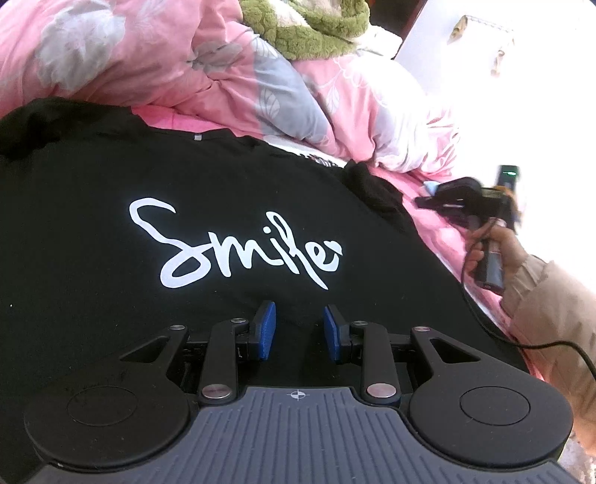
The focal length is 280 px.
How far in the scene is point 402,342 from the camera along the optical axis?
89mm

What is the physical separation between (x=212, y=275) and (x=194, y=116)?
32.5 cm

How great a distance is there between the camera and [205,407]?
0.056 m

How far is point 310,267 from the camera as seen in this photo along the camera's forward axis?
0.195 metres

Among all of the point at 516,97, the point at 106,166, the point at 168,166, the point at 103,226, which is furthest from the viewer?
the point at 516,97

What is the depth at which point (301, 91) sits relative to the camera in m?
0.392

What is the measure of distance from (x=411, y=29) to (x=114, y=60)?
2238 mm

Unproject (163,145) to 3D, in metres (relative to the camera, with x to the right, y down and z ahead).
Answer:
(-0.140, -0.102, 0.250)

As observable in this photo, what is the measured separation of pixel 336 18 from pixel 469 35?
1680 mm

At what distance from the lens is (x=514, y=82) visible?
1.017 meters

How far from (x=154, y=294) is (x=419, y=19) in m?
2.405

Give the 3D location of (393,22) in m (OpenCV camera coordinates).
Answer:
(0.765, -1.830, 1.656)

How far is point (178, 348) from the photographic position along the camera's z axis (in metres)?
0.079

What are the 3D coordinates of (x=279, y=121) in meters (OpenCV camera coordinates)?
(-0.032, -0.197, 0.413)

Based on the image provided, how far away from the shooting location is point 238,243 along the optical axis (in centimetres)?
18.3

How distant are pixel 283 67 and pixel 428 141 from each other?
474 millimetres

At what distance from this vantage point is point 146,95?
274 mm

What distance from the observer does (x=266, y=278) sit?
0.168m

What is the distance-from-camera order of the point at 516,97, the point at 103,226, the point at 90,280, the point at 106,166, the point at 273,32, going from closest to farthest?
the point at 90,280, the point at 103,226, the point at 106,166, the point at 273,32, the point at 516,97

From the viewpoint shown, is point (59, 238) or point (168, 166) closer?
point (59, 238)

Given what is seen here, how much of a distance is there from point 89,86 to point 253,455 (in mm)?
336

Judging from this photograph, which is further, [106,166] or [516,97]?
[516,97]

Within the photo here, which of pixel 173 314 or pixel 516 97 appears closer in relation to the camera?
pixel 173 314
